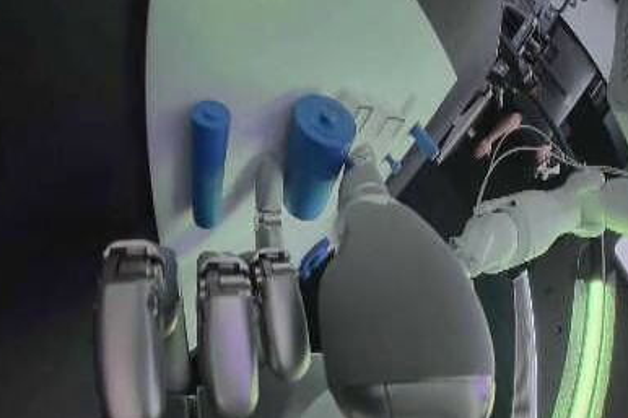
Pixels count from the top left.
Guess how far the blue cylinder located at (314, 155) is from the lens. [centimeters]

Approx. 10.8 centimeters

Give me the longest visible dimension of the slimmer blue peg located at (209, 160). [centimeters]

Approx. 4.7 centimeters

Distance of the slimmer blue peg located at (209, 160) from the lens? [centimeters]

Approx. 7.3 centimeters

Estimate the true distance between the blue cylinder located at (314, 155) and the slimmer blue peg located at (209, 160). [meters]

Approx. 0.054 meters

